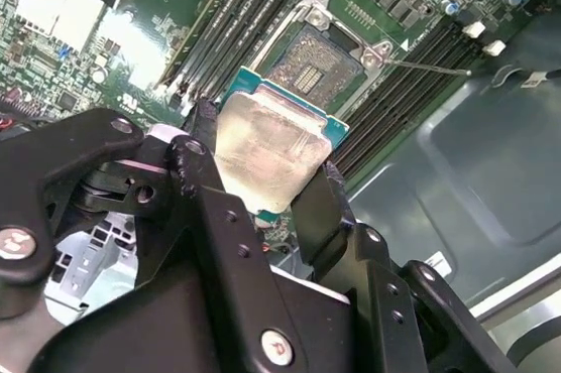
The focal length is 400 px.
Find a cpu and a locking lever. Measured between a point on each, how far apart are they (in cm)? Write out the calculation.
Cpu: at (272, 139), depth ≈ 14.2 cm
Locking lever: at (426, 65), depth ≈ 26.8 cm
Gap across the image ≈ 13.1 cm
Depth gap = 26.8 − 14.2 = 12.6 cm
Total distance = √(gap across the image² + depth gap²) = √(13.1² + 12.6²) = 18.2 cm
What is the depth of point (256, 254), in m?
0.079
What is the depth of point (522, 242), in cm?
18.8
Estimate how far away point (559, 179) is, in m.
0.190
